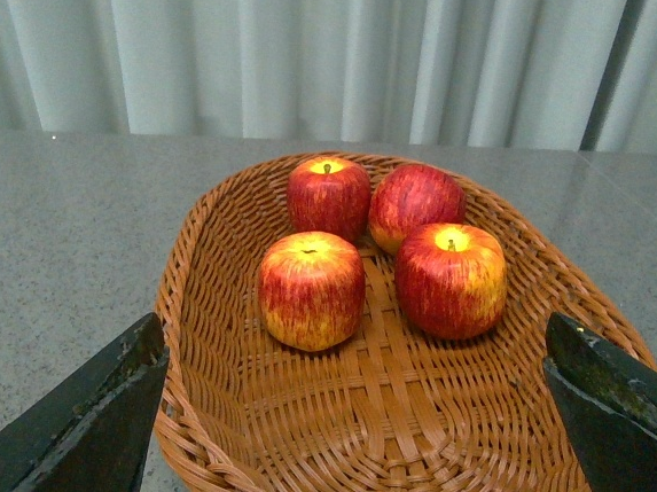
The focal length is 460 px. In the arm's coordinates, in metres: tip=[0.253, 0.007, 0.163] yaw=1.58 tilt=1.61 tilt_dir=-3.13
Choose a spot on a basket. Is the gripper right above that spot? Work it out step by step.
Basket: at (186, 286)
Spot straight below the gripper: below the picture
Error right in the picture ~ -0.074 m
Error up in the picture ~ 0.131 m
Picture right, in the arm's axes = (cos(yaw), sin(yaw)) = (cos(1.58), sin(1.58)) = (-0.009, 1.000)
Picture up, in the arm's axes = (-sin(yaw), cos(yaw)) = (-1.000, -0.009)
Move = error right * picture right + error up * picture up = -0.074 * (-0.009, 1.000) + 0.131 * (-1.000, -0.009) = (-0.130, -0.075) m
New position = tip + move = (0.253, 0.007) + (-0.130, -0.075) = (0.123, -0.068) m
Length of the move = sqrt((-0.130)**2 + (-0.075)**2) = 0.150 m
Lined up (within 0.02 m)? 0.150 >= 0.02, so no
